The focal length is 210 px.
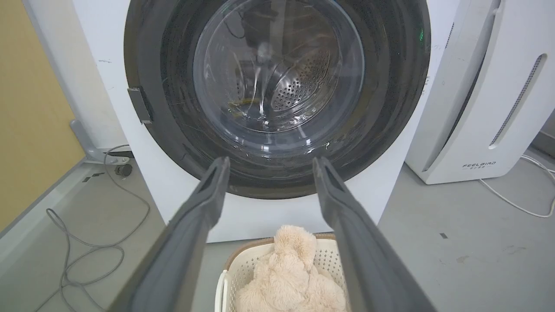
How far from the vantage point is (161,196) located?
51.1 centimetres

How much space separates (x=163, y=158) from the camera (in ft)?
1.483

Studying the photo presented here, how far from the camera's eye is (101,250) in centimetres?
65.4

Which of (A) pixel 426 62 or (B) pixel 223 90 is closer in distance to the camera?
(A) pixel 426 62

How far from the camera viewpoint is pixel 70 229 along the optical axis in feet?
2.377

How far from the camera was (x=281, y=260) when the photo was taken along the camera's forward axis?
44.3cm

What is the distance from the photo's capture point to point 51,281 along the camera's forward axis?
568 millimetres

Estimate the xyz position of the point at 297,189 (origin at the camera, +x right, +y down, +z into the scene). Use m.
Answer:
(0.050, 0.087, 0.476)

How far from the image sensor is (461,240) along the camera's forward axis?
63.1cm

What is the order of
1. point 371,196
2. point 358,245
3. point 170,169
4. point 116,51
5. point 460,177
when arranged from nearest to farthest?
point 358,245
point 116,51
point 170,169
point 371,196
point 460,177

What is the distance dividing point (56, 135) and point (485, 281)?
1.523 metres

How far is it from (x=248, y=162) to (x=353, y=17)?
0.330 meters

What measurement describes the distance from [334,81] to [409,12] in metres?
0.166

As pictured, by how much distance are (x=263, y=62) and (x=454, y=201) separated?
855 mm

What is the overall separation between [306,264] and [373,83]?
1.302 ft

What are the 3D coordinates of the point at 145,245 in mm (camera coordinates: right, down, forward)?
(-406, 301, 656)

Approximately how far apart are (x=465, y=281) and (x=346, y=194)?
74.7cm

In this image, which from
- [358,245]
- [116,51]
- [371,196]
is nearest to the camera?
[358,245]

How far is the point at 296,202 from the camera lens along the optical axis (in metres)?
0.557

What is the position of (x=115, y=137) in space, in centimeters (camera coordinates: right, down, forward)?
(-75.7, -6.2, 99.3)

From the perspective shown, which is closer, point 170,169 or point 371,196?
point 170,169

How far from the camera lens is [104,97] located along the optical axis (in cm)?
88.5

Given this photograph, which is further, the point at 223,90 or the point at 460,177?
the point at 460,177
